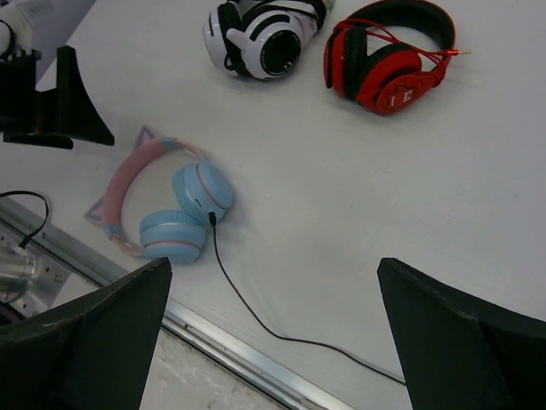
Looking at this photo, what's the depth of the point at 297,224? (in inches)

17.9 inches

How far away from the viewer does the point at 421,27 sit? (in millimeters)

489 millimeters

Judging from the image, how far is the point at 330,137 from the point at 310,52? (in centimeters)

15.4 centimeters

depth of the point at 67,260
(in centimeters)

53.3 centimeters

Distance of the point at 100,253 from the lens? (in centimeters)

52.2 centimeters

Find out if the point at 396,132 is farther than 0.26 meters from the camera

yes

